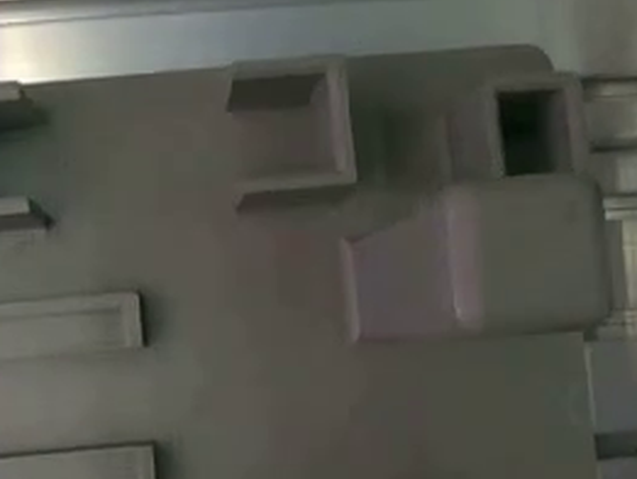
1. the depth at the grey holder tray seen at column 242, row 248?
Approximately 0.31 metres.
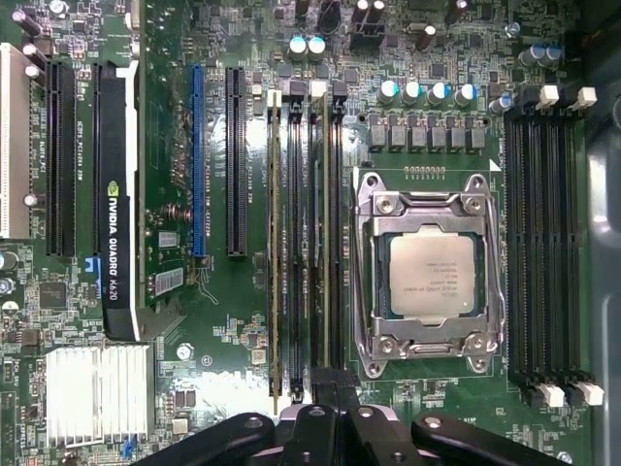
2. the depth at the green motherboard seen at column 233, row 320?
Approximately 0.19 metres.
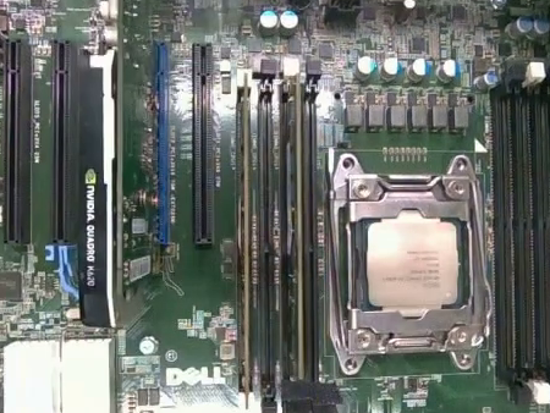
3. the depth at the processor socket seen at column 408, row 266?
Approximately 0.22 metres.
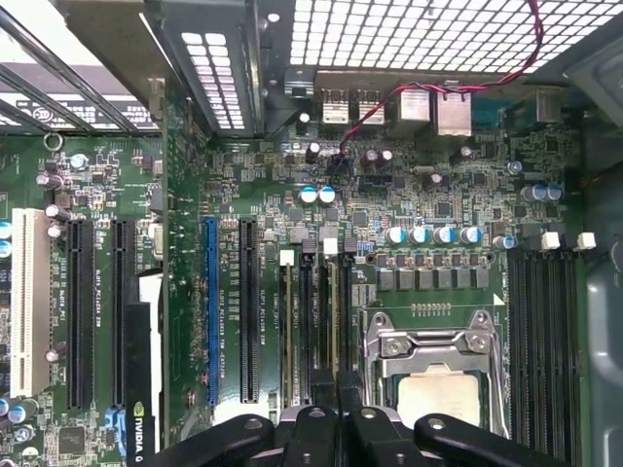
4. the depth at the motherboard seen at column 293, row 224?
Approximately 0.20 metres.
